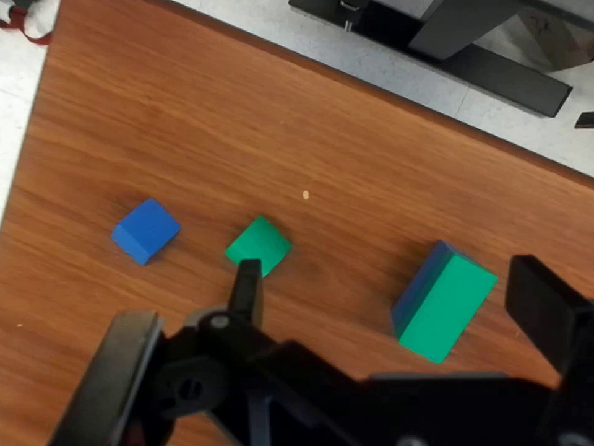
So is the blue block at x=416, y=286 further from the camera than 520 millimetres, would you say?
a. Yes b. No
b

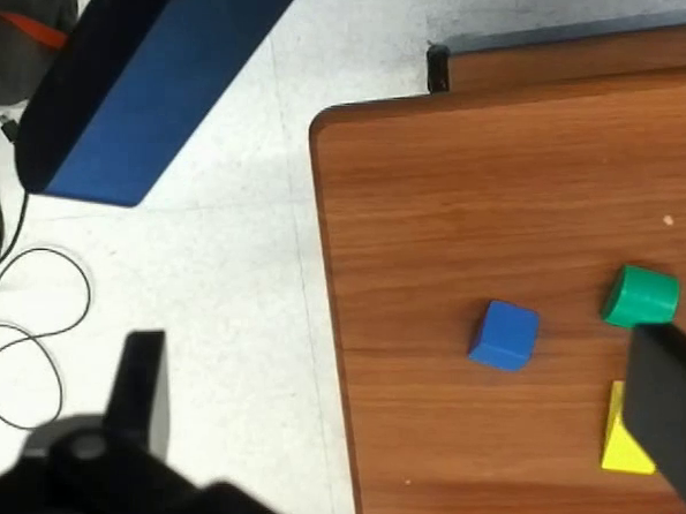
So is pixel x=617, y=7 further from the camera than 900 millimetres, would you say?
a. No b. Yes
b

